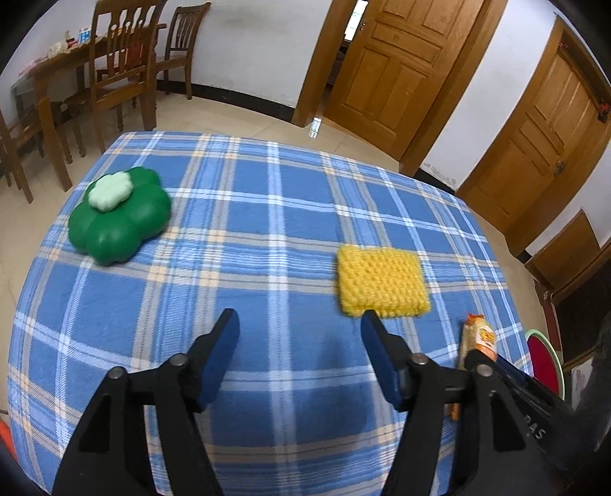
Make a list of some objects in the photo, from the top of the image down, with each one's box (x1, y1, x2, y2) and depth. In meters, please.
- green flower-shaped object: [68, 167, 171, 265], 0.122 m
- yellow knitted cloth: [337, 245, 430, 317], 0.166 m

